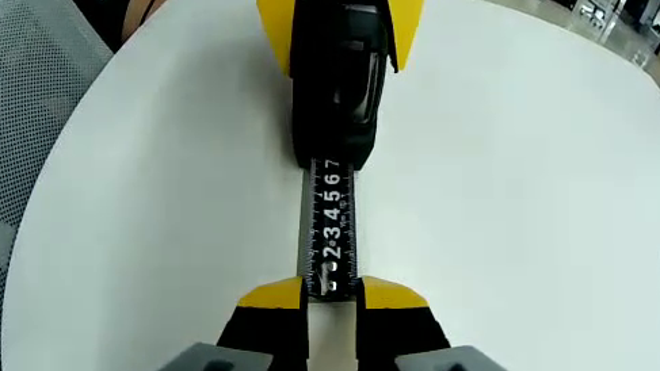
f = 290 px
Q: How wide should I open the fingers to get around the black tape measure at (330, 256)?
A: 2.2 cm
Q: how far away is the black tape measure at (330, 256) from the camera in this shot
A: 12.3 cm
